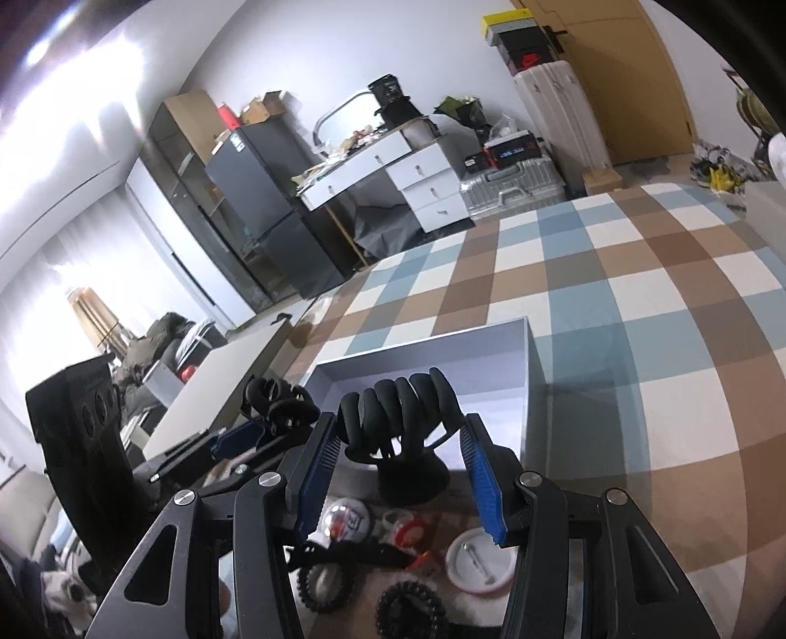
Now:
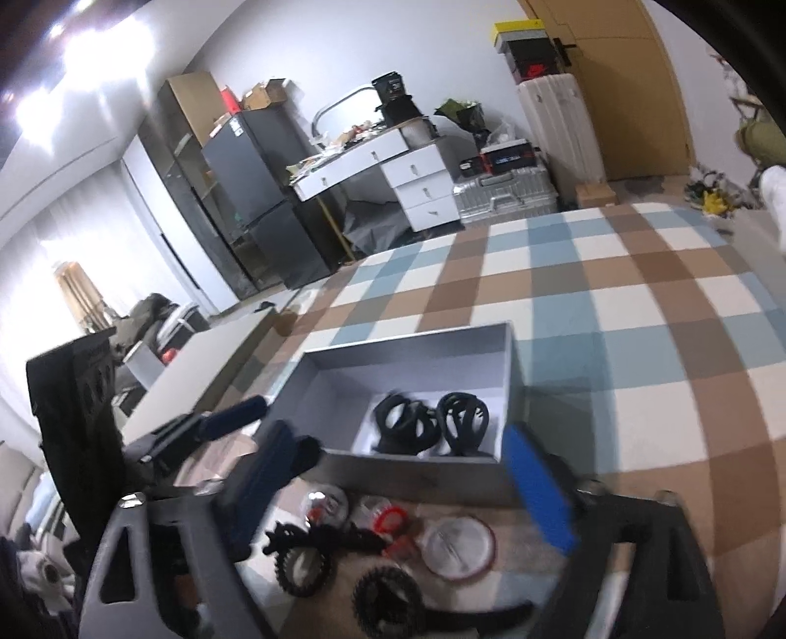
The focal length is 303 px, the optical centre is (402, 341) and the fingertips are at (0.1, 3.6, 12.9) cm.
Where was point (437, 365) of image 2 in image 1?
[455, 368]
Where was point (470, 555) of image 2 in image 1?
[496, 567]
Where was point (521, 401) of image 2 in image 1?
[543, 401]
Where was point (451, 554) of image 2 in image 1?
[477, 566]
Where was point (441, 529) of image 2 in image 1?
[466, 541]
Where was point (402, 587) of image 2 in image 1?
[426, 602]
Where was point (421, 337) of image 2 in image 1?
[438, 340]
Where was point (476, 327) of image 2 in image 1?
[493, 326]
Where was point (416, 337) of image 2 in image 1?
[432, 340]
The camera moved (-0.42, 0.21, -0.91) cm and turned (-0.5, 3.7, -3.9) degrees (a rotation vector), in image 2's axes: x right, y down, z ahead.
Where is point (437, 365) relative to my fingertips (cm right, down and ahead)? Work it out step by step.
Same point in image 1: (455, 368)
Lens distortion: small
Without the rotation = (455, 368) rotated by (0.5, -3.7, 3.9) degrees = (433, 368)
Shift in x = 433 - 437 = -4 px, too small to triangulate
Depth ≈ 22.4 cm
Right of the camera = (x - centre x) * depth / focal length = (437 - 402) * 22.4 / 303 = 2.6 cm
Down from the camera = (y - centre y) * depth / focal length = (365 - 341) * 22.4 / 303 = 1.8 cm
From the fingertips = (right, down, depth) - fingertips = (2.6, 1.8, 22.4) - (0.1, 3.6, 12.9) = (2.5, -1.8, 9.5) cm
Between the fingers? no
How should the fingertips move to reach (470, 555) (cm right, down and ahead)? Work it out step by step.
Same point in image 1: (496, 567)
Lens distortion: too large to triangulate
Depth ≈ 13.3 cm
Right of the camera ≈ 3.7 cm
Down from the camera ≈ 11.7 cm
From the fingertips = (right, down, depth) - fingertips = (3.7, 11.7, 13.3) - (0.1, 3.6, 12.9) = (3.6, 8.1, 0.4) cm
Between the fingers? no
